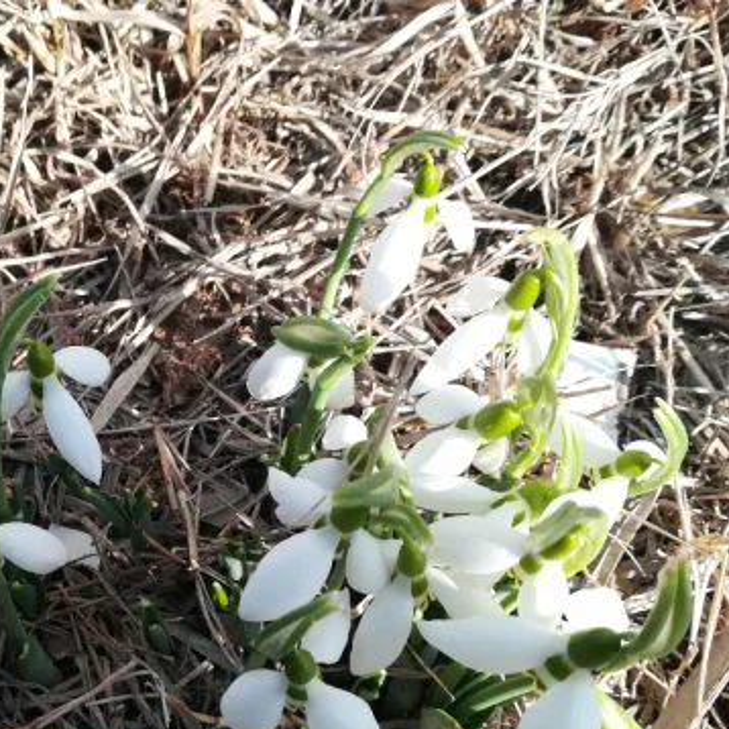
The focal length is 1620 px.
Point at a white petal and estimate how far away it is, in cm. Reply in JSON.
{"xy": [493, 642], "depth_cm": 28.0}
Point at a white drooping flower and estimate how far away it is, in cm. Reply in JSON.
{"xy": [561, 703], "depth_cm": 27.7}
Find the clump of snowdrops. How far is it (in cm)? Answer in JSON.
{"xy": [430, 561], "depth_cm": 29.0}
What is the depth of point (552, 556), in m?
0.28
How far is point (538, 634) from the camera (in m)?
0.28
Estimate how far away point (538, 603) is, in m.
0.29
